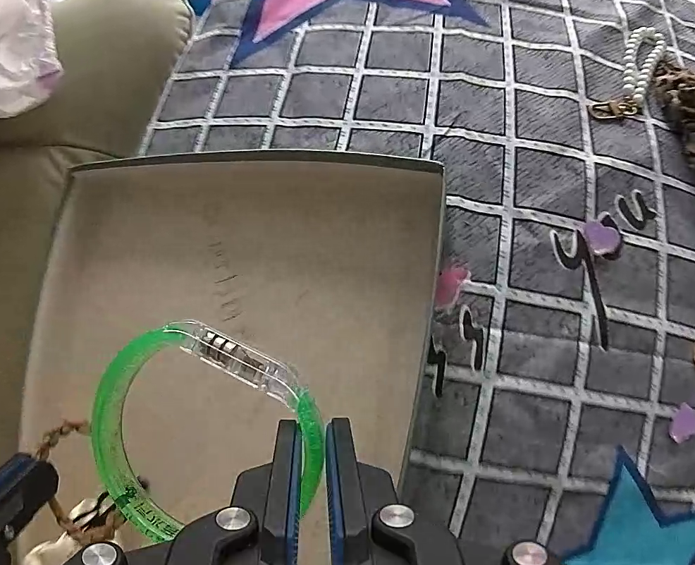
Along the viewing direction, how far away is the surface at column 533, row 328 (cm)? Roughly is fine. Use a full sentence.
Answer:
The range from the camera to the surface at column 533, row 328 is 18 centimeters.
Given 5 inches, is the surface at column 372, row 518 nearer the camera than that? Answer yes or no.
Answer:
Yes.
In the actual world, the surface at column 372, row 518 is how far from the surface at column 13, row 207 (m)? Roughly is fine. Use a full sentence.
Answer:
The surface at column 372, row 518 and the surface at column 13, row 207 sit about 0.51 meters from each other.
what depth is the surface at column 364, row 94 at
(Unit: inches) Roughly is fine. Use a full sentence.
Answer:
The surface at column 364, row 94 sits 9 inches from the camera.
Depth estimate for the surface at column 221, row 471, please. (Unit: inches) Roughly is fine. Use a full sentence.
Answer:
The camera sees the surface at column 221, row 471 at a depth of 7 inches.
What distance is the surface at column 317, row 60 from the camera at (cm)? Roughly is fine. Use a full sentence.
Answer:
In camera coordinates, the surface at column 317, row 60 has a depth of 24 centimeters.
